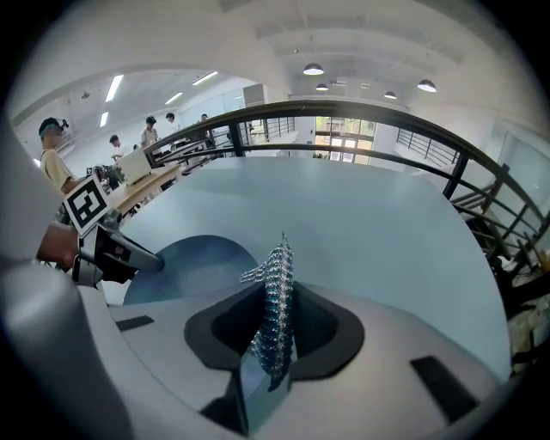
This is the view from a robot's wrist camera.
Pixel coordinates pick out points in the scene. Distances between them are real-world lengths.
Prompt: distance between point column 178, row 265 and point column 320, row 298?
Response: The straight-line distance between point column 178, row 265 and point column 320, row 298 is 10 inches.

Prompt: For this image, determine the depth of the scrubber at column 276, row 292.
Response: Measured from the camera, the scrubber at column 276, row 292 is 4 inches away.

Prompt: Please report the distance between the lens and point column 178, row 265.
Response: From the viewpoint of this photo, point column 178, row 265 is 8 inches away.

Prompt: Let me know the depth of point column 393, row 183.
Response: Measured from the camera, point column 393, row 183 is 14 inches away.

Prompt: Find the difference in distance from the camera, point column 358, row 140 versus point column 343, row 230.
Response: The camera's distance to point column 358, row 140 is greater than its distance to point column 343, row 230 by 186 inches.

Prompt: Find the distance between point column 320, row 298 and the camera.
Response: The range from the camera to point column 320, row 298 is 3 inches.

